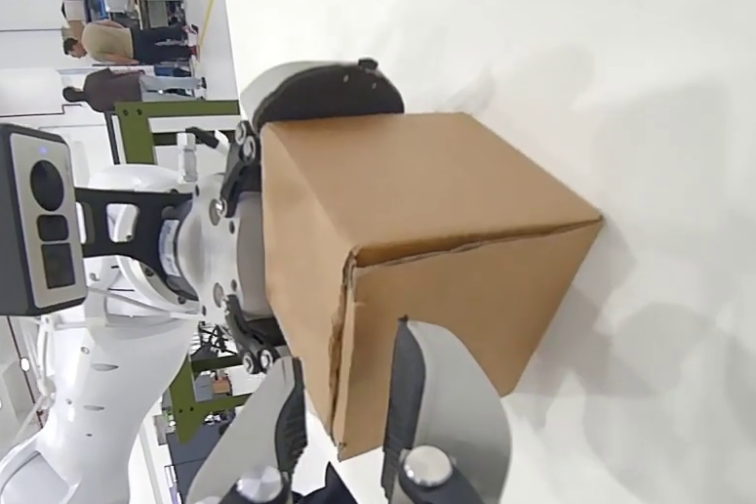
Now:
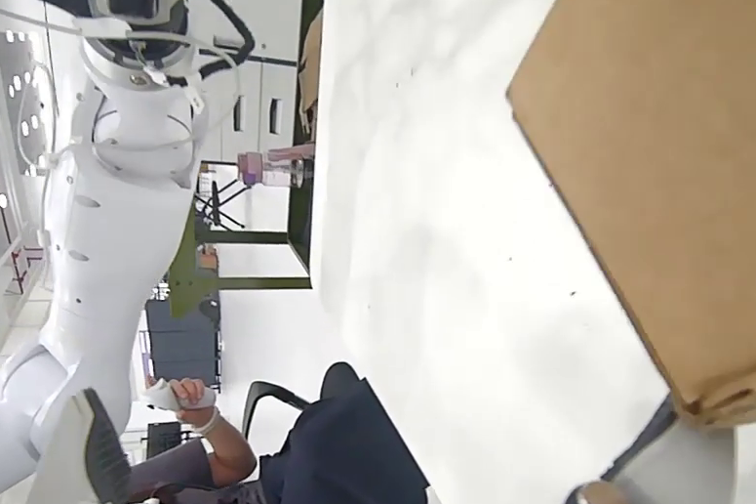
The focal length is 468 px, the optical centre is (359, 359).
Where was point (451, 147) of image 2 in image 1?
hidden
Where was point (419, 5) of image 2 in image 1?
hidden
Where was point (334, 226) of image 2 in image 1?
hidden
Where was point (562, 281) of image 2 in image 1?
hidden
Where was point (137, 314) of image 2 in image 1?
[134, 440]
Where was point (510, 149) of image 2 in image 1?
hidden
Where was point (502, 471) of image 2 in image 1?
out of view
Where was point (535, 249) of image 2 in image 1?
hidden
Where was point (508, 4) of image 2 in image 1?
hidden
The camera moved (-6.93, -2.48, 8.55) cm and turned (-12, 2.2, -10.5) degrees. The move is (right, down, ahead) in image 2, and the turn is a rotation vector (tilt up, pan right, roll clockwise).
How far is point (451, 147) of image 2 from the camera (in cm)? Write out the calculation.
Match in image 1: hidden, so can't triangulate
Depth ≈ 26.9 cm
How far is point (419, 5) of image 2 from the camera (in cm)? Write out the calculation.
Match in image 1: hidden, so can't triangulate
Depth ≈ 28.2 cm
